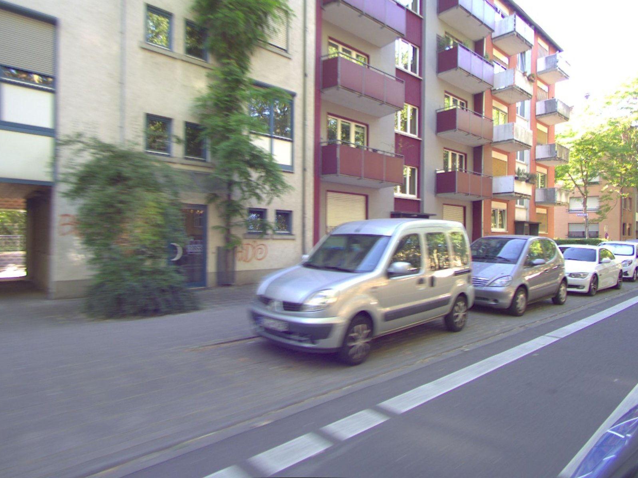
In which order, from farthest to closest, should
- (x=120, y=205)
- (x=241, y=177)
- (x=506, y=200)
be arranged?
(x=506, y=200) → (x=241, y=177) → (x=120, y=205)

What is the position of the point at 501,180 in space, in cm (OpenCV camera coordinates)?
(974, -305, 2164)

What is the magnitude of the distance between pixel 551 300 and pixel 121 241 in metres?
9.89

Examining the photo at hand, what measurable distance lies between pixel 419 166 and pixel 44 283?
15.3 metres

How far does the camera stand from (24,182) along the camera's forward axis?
313 inches

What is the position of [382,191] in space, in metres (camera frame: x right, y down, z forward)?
(2.59, -1.88, 16.39)

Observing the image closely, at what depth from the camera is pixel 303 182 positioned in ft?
42.2

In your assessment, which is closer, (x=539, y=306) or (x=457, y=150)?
(x=539, y=306)

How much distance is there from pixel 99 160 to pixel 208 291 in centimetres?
379

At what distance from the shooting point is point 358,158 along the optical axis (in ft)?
44.9

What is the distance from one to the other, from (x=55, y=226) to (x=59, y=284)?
3.92ft

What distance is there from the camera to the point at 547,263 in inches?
350

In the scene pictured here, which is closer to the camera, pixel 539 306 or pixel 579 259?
pixel 539 306

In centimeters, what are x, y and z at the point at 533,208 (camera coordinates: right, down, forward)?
(1371, -191, 2601)

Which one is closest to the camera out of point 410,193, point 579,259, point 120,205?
point 120,205

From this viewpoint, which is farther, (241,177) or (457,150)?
(457,150)

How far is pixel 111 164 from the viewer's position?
7.03 meters

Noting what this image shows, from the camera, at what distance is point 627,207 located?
4441cm

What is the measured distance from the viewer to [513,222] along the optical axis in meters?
24.0

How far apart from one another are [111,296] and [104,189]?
1.77 m

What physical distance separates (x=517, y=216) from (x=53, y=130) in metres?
24.1

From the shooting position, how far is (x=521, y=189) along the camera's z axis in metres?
21.6

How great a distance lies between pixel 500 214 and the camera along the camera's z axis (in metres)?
23.0
